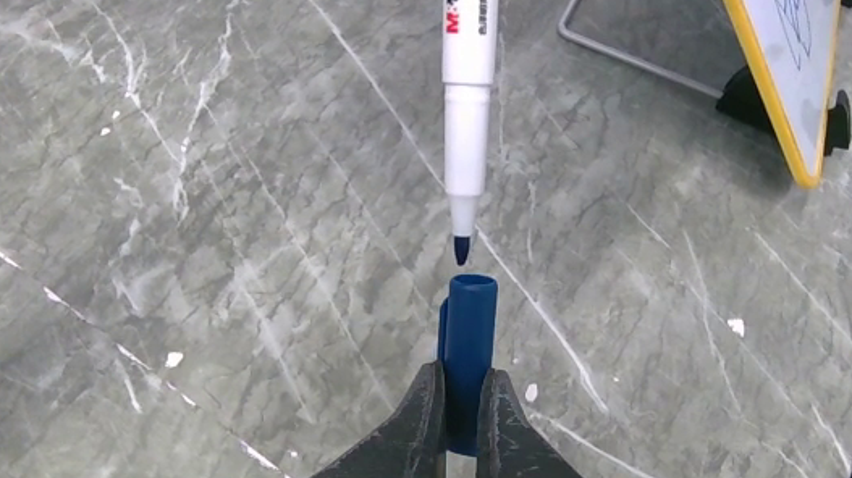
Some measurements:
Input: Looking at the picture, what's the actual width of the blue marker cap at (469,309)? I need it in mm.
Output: 11 mm
